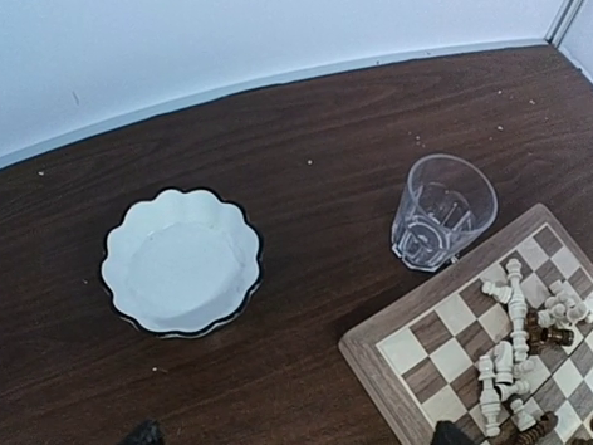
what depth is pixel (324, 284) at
Close to 38.7 centimeters.
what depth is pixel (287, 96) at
Close to 51.9 centimeters.
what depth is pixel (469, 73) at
Close to 58.9 centimeters.
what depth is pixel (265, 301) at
Close to 37.3 centimeters.
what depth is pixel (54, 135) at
Close to 46.0 centimeters.
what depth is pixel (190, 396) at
Close to 32.2 centimeters.
